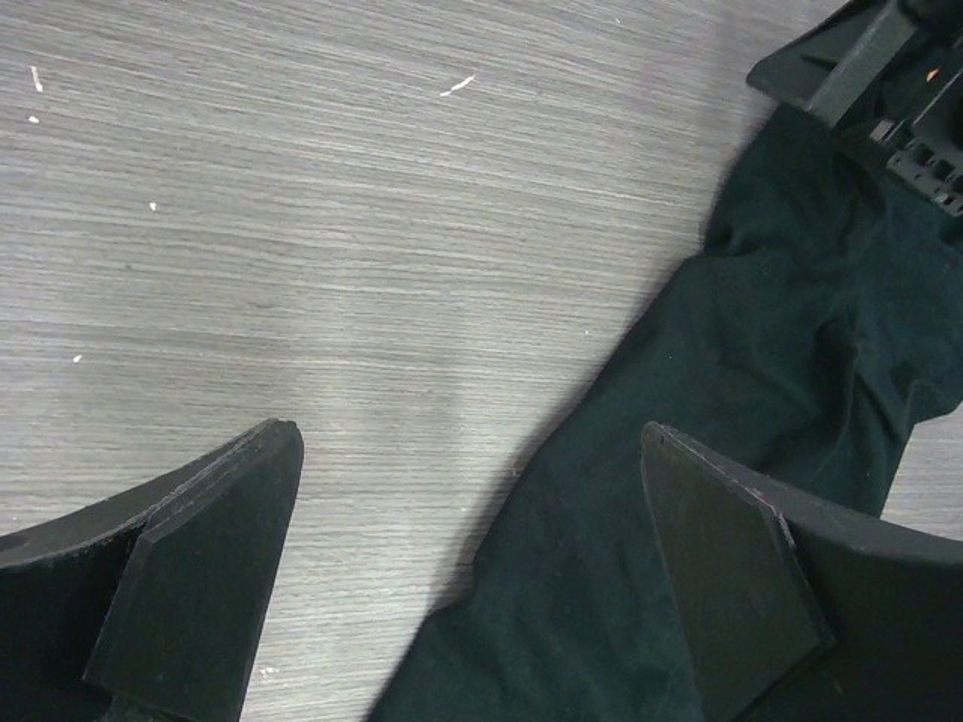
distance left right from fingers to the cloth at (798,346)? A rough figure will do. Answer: 19 centimeters to the right
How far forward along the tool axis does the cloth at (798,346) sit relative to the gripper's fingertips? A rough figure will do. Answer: 14 centimeters
